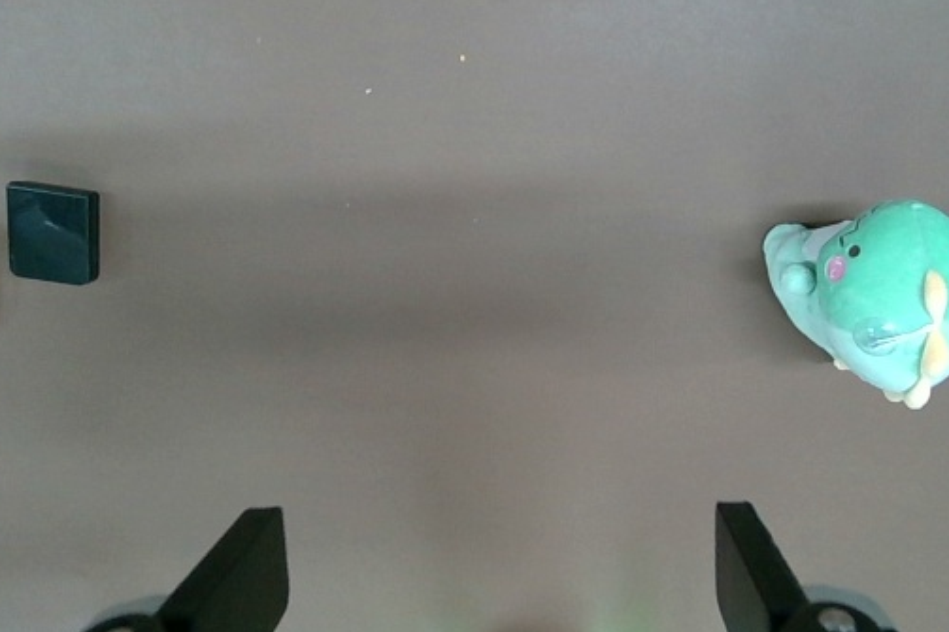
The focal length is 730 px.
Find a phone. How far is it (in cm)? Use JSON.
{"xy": [51, 232], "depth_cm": 62.7}
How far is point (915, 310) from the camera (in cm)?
43.4
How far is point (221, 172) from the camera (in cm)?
62.4
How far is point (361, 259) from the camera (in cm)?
63.5
